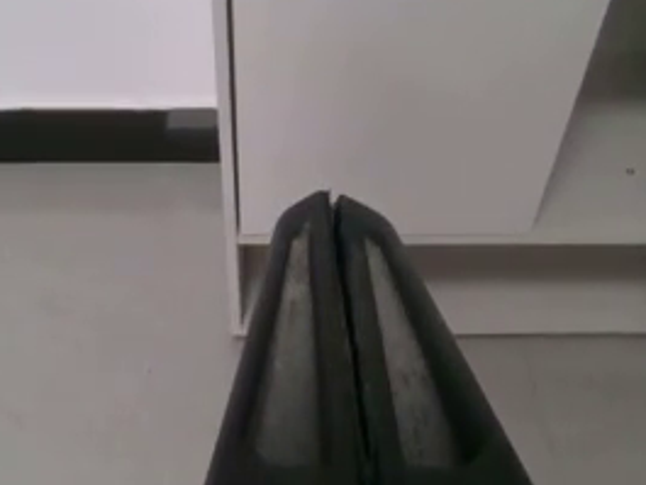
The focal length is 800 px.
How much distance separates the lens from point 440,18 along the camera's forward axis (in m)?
0.49

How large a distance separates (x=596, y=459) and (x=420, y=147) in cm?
30.0

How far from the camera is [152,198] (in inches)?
31.93

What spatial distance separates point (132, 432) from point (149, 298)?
141 millimetres

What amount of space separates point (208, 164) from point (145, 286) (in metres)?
0.18

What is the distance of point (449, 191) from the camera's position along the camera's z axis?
1.928ft

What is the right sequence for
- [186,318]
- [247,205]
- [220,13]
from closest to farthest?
1. [220,13]
2. [247,205]
3. [186,318]

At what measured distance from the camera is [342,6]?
0.48m

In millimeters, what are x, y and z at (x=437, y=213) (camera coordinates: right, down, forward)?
(83, -21, 602)

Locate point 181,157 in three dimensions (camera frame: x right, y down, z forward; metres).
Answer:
(-0.155, -0.091, 0.845)

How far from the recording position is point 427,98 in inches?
20.80

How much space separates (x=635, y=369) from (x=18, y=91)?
0.64m

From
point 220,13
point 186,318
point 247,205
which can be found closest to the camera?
point 220,13

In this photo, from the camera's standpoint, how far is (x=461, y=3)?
1.582 feet

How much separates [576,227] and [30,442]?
0.47 meters

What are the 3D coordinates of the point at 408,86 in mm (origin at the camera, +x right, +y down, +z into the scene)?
(53, -100, 519)

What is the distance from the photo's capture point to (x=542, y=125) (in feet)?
1.81

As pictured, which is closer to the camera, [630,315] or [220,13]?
[220,13]

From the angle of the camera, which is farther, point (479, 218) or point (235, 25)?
point (479, 218)

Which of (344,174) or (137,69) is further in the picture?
(137,69)

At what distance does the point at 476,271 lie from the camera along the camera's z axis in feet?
2.44

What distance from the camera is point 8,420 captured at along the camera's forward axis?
62.6cm

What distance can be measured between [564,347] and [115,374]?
1.307 feet
